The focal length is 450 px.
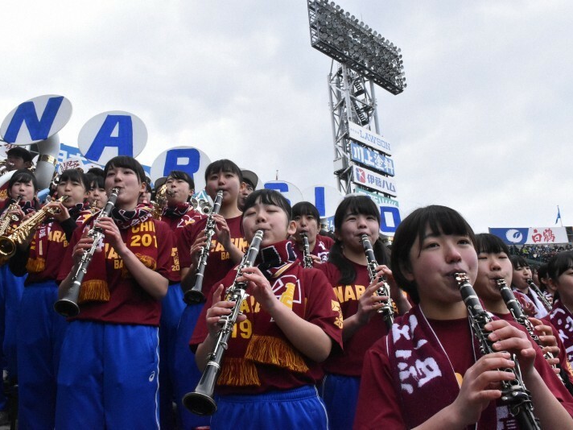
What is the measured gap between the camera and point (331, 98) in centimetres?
3002

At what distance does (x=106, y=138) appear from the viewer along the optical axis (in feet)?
21.2

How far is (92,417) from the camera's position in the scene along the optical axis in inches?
109

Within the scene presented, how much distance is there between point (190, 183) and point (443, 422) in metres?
4.42

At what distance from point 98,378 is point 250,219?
1.43 metres

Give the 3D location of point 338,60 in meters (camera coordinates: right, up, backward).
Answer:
(3.56, 10.57, -30.67)

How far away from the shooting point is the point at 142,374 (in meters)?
2.98

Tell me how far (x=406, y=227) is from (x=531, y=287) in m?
5.54

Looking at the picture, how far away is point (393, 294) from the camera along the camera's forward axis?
308 centimetres

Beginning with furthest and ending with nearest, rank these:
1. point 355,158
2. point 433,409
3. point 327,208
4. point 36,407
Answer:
point 355,158, point 327,208, point 36,407, point 433,409

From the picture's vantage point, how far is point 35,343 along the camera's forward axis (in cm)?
373

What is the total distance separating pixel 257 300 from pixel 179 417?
197cm

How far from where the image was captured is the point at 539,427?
1359 millimetres

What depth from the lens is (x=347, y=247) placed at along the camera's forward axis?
352 centimetres

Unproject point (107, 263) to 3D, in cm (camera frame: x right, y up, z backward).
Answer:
(-132, -36, -328)

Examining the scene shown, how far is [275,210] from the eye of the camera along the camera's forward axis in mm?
2908

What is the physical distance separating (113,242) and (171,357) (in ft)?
4.38

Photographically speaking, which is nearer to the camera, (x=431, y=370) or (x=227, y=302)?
(x=431, y=370)

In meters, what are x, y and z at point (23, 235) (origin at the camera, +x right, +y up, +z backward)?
(-2.37, -0.19, -4.00)

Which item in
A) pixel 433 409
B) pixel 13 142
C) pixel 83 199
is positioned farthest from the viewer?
pixel 13 142

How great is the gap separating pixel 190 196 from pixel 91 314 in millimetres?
2638

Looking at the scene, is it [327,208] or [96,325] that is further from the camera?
[327,208]
